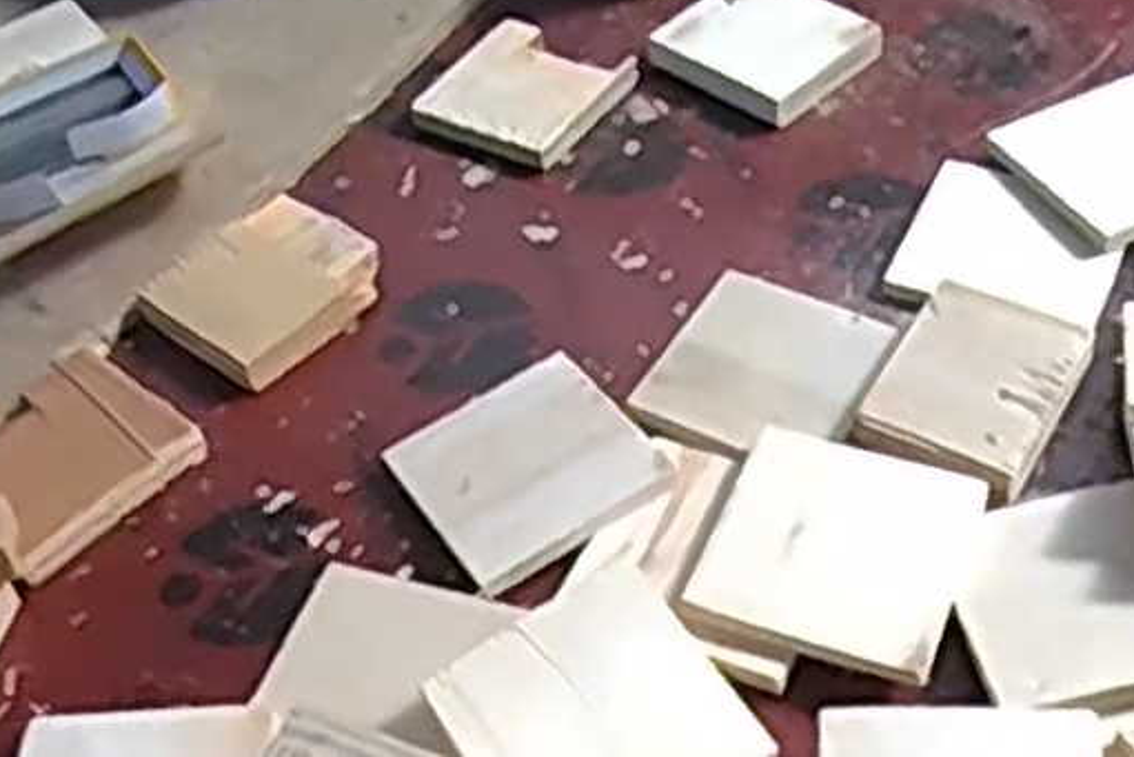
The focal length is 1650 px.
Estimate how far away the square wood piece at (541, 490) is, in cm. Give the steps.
Opposite edges: (432, 528), (624, 411)
Real size ≈ 9.0 cm
Size in the image = √((624 - 432)² + (528 - 411)²) = 225 px
Distance from the camera = focal length × real size / size in the image = 1650 × 9.0 / 225 = 66.0 cm
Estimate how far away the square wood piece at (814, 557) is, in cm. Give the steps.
Opposite edges: (717, 516), (960, 588)
Real size ≈ 9.4 cm
Size in the image = √((960 - 717)² + (588 - 516)²) = 253 px
Distance from the camera = focal length × real size / size in the image = 1650 × 9.4 / 253 = 61.3 cm
